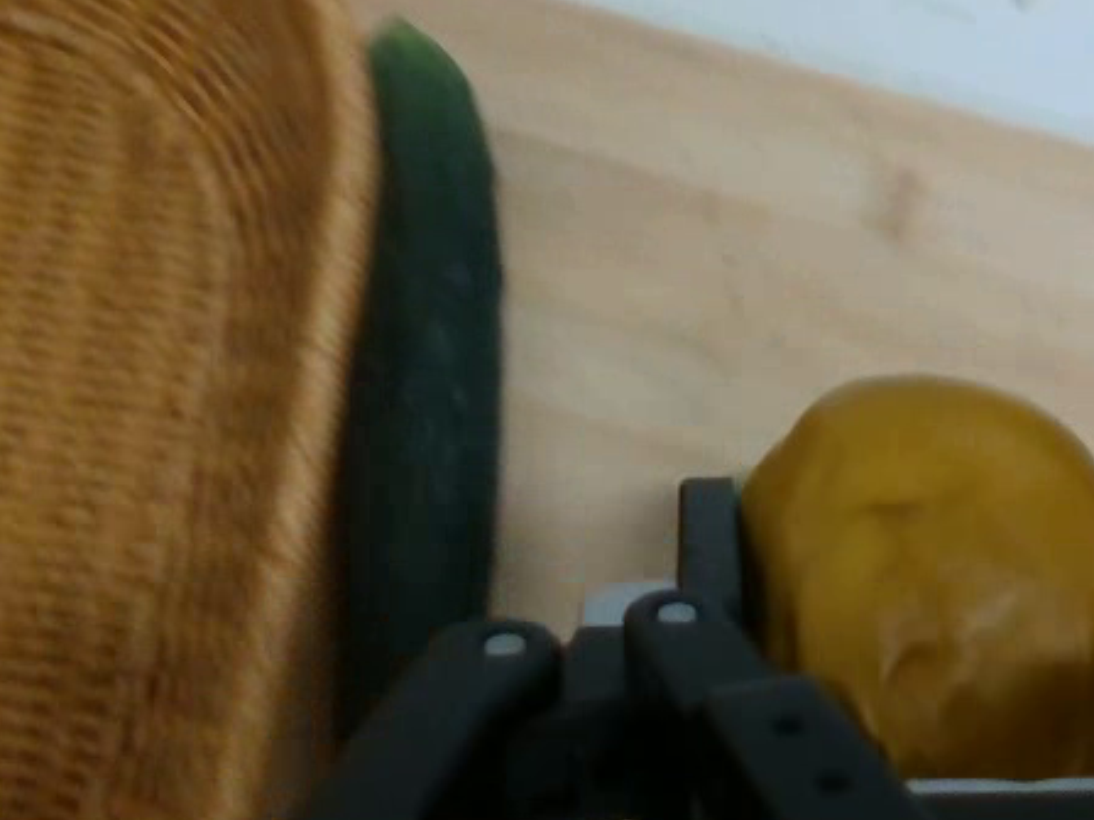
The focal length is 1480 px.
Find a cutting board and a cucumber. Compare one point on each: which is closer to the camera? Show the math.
Cutting board: at (862, 263), depth ≈ 38.5 cm
Cucumber: at (422, 436), depth ≈ 33.3 cm
Compare the depths: 33.3 < 38.5
Closer: cucumber
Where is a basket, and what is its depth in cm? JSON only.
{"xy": [77, 390], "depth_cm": 36.2}
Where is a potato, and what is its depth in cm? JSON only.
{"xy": [945, 574], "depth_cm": 15.4}
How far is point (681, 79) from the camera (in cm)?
39.9
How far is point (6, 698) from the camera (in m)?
0.340
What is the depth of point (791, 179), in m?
0.391
